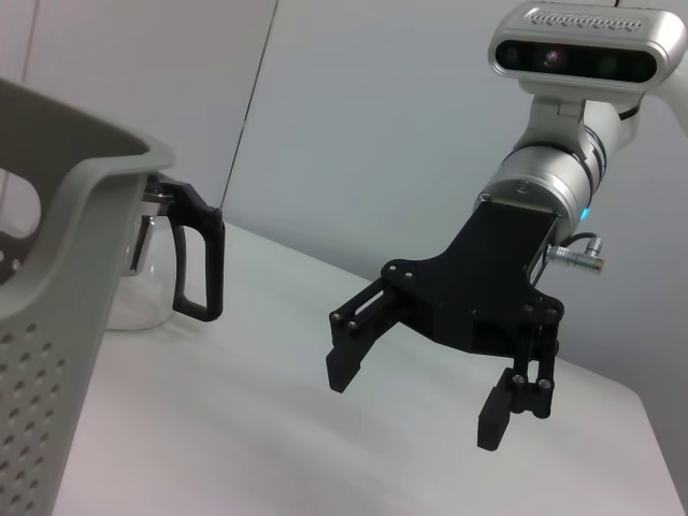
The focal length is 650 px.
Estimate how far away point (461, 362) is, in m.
0.685
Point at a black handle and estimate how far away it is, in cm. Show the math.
Location: (189, 212)
Opposite edges: (190, 185), (204, 320)
Apparent size = √((204 − 190)² + (320 − 185)²) = 136 px
Physical size ≈ 11.0 cm
Depth = focal length × physical size / apparent size = 650 × 11.0 / 136 = 52.6 cm
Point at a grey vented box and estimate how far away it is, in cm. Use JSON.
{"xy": [87, 166], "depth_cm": 19.2}
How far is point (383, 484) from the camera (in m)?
0.431
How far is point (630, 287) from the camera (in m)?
0.818
